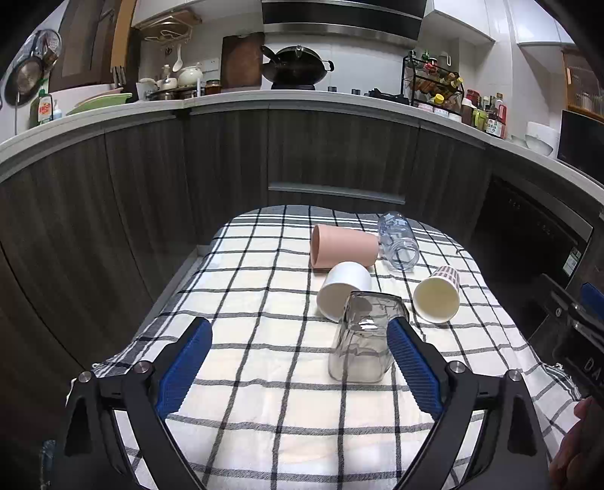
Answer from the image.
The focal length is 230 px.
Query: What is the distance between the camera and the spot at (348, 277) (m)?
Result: 0.278 m.
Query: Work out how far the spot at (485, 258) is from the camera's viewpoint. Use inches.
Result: 31.2 in from the camera.
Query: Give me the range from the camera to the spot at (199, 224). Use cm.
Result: It's roughly 106.3 cm from the lens.
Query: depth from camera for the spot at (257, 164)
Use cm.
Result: Roughly 87.8 cm.
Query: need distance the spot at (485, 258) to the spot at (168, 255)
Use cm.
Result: Estimated: 138.7 cm.
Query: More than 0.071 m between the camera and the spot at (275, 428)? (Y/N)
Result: Y.
